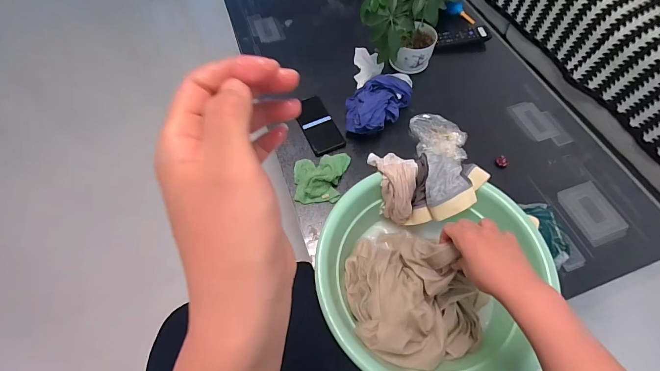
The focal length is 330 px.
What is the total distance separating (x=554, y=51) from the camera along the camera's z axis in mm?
1202

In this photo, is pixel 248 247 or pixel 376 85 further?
pixel 376 85

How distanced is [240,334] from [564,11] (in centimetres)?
147.3

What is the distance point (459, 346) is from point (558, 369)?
0.236 m

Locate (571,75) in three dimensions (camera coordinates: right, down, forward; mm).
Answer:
(856, -391, 1149)

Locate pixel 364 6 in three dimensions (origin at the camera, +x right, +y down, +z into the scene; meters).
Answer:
(0.072, -0.377, 0.684)

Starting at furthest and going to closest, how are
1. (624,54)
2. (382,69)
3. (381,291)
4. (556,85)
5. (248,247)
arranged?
(556,85) > (624,54) > (382,69) > (381,291) > (248,247)

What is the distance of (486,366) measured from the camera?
462 mm

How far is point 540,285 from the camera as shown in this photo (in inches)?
12.58

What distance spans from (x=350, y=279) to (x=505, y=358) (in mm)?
250

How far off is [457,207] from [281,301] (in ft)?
1.450

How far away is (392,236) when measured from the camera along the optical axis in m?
0.602

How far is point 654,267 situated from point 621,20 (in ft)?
2.839

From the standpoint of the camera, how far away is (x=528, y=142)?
73.9 cm

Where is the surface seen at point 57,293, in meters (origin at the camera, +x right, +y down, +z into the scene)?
(-1.495, 0.595, 1.781)

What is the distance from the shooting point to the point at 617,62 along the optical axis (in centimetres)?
102.6

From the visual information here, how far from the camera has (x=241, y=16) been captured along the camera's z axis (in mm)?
984

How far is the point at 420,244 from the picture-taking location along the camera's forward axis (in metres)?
0.485

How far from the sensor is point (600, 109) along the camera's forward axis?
1119mm

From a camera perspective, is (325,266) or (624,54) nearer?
(325,266)

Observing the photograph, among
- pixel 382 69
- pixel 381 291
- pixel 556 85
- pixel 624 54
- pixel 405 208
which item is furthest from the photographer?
pixel 556 85

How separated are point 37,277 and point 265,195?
2.273 m

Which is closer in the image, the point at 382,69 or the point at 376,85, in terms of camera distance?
the point at 376,85
